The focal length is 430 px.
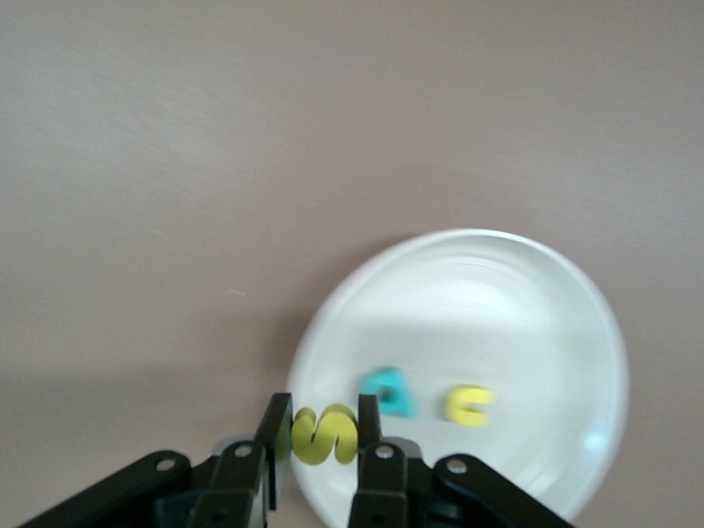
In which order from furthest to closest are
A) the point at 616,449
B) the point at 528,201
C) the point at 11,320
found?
the point at 616,449
the point at 528,201
the point at 11,320

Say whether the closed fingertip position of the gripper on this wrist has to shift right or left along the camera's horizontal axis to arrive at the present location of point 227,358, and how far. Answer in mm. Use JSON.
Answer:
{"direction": "left", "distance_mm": 61}

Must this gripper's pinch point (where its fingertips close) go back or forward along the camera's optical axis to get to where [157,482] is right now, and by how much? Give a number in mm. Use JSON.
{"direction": "back", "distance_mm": 61}

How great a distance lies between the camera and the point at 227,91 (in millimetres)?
228

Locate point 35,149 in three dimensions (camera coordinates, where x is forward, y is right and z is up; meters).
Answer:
(0.214, -0.162, 0.059)

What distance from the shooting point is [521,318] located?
0.261 metres

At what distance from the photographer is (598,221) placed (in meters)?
0.273

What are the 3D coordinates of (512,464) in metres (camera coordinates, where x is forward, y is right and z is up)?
(0.269, 0.100, -0.127)

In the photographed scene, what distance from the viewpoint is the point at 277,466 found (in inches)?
5.16

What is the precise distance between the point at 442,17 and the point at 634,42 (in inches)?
5.07

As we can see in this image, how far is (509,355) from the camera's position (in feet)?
0.863

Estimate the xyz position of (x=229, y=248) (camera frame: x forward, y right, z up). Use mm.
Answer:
(234, -69, 10)

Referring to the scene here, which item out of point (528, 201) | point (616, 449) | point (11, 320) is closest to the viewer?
point (11, 320)

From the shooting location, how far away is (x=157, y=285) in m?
0.229

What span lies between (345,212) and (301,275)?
0.143 ft

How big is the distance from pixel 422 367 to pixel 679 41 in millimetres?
268

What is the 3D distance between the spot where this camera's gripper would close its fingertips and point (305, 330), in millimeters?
86

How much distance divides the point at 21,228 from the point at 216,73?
12.8 centimetres

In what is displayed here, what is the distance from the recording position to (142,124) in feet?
0.729

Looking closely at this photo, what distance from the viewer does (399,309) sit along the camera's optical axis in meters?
0.248

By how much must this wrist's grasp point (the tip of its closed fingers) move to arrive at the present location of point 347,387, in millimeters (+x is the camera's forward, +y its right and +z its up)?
(82, 6, -11)

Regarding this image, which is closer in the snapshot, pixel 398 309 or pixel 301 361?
pixel 301 361

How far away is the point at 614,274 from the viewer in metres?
0.278

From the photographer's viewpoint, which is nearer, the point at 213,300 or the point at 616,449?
the point at 213,300

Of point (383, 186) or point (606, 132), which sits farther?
point (606, 132)

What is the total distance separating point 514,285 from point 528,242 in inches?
1.28

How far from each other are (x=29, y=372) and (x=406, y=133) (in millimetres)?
242
